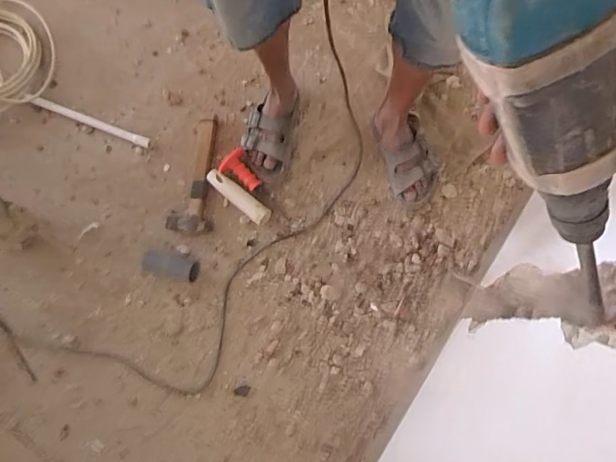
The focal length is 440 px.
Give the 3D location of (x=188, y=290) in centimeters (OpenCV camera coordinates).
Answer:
(-27.5, 13.7, 102.7)

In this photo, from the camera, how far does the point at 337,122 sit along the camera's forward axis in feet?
3.638

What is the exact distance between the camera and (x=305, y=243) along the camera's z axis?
40.91 inches

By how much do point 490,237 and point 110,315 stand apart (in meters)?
0.892

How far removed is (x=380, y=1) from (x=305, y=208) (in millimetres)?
599

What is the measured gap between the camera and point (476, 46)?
253 mm

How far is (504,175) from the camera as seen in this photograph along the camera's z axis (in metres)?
1.041

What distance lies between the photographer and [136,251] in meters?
1.060

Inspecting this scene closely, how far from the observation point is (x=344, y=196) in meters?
1.068

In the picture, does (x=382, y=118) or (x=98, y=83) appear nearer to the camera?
(x=382, y=118)

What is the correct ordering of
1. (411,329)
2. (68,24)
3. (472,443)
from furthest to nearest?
1. (68,24)
2. (411,329)
3. (472,443)

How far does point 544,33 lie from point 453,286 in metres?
0.800

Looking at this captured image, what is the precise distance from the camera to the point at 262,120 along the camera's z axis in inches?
40.80

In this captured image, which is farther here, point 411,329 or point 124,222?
point 124,222

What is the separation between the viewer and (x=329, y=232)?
1044mm

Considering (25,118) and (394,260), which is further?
(25,118)

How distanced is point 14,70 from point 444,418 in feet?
4.265

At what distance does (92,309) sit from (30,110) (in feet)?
1.809

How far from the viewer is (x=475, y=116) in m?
1.071

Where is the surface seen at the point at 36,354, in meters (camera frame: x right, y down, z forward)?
(-0.609, 0.277, 1.003)

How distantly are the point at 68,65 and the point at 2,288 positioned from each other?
0.580m

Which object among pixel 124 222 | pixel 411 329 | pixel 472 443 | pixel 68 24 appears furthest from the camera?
pixel 68 24

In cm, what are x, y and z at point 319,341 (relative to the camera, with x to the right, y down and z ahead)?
(2.6, 24.5, 98.5)
